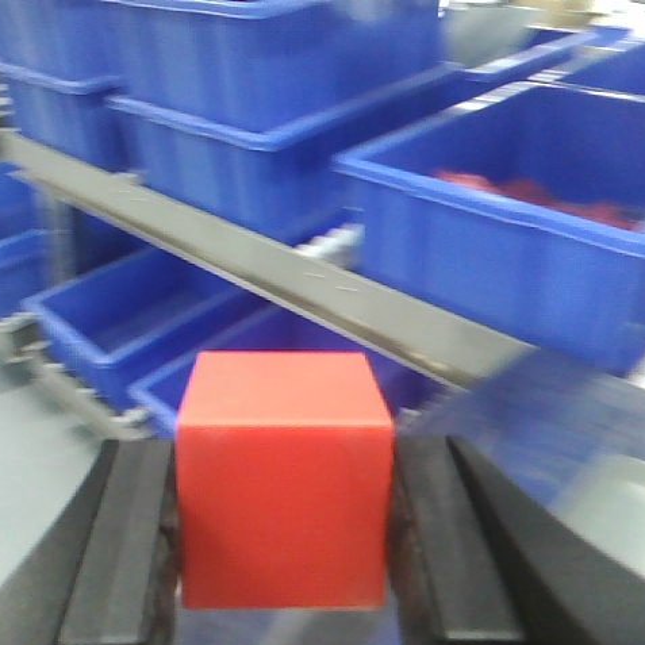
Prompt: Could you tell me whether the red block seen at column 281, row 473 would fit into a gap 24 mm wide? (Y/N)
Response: N

